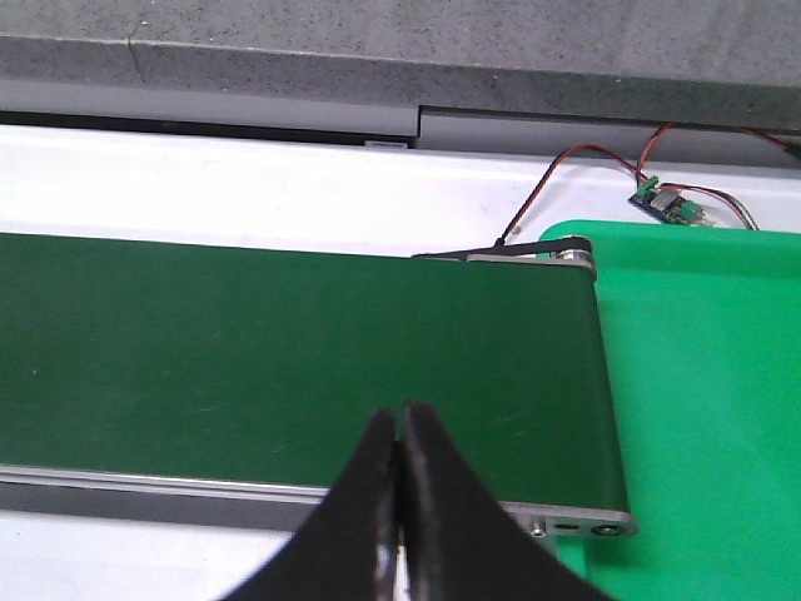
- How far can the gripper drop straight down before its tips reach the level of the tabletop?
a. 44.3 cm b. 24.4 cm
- b
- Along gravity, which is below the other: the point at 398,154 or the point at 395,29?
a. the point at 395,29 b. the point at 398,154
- b
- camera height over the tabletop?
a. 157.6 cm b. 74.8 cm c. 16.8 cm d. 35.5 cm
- d
